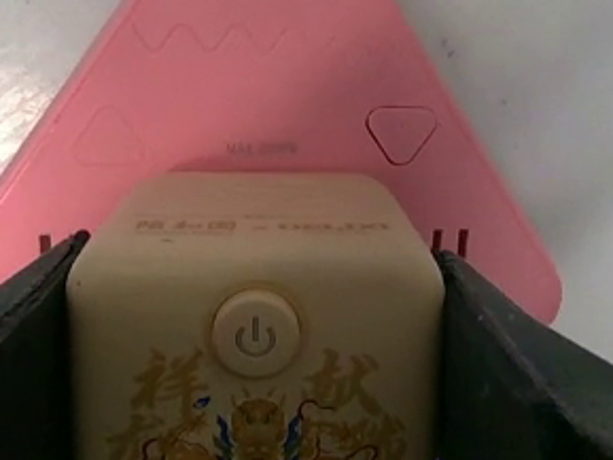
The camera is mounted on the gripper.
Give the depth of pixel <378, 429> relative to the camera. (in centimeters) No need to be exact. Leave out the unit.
12
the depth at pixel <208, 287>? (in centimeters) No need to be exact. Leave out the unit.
12
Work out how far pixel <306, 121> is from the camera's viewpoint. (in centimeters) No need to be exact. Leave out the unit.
18
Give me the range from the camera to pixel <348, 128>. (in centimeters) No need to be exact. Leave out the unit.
18
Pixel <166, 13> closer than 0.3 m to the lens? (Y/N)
Y
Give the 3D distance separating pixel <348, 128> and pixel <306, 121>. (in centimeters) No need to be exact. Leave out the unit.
1
